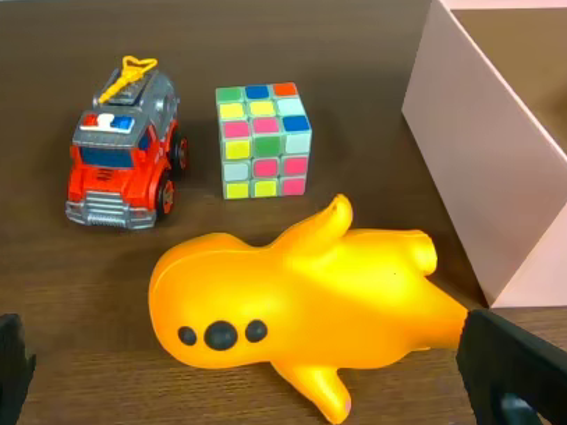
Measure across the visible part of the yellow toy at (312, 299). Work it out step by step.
Actual size ≈ 12.2 cm
Edge pixels: (179, 245), (430, 347)
Apparent size = sqrt((430 - 179)^2 + (347 - 245)^2) = 271 px
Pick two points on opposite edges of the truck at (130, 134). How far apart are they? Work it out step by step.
Actual size ≈ 11.1 cm
Edge pixels: (122, 226), (138, 60)
Apparent size = sqrt((138 - 122)^2 + (226 - 60)^2) = 167 px
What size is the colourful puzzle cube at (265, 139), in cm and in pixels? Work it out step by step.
Actual size ≈ 7.5 cm
Edge pixels: (261, 86), (270, 195)
Apparent size = sqrt((270 - 261)^2 + (195 - 86)^2) = 109 px
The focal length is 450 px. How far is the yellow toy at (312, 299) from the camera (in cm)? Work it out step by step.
Distance from the camera = focal length * actual size / apparent size = 450 * 12.2 / 271 = 20.3 cm
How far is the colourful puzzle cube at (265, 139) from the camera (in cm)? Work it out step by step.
Distance from the camera = focal length * actual size / apparent size = 450 * 7.5 / 109 = 31.0 cm
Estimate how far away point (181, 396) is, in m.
0.222
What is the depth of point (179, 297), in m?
0.195
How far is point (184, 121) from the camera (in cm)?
38.1
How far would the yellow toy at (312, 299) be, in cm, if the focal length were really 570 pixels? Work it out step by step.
Distance from the camera = focal length * actual size / apparent size = 570 * 12.2 / 271 = 25.7 cm
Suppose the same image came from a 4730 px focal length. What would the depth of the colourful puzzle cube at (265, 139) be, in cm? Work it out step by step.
Distance from the camera = focal length * actual size / apparent size = 4730 * 7.5 / 109 = 325.5 cm
